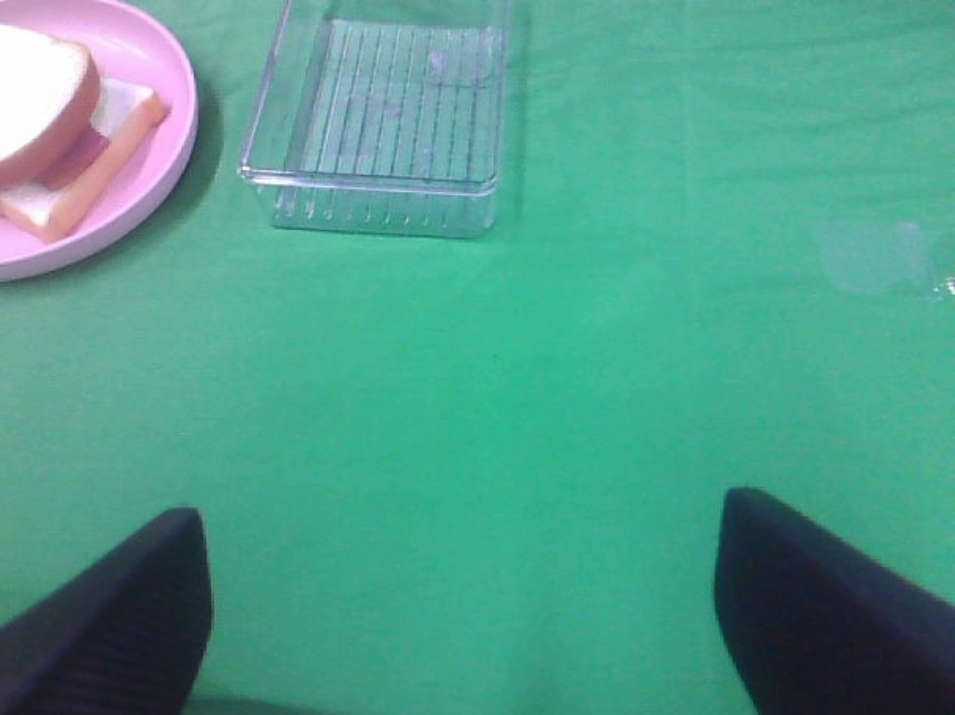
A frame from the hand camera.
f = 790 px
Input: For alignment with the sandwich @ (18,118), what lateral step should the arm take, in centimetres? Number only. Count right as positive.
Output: -21.2
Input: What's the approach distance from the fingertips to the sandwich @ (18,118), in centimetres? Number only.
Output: 32.2
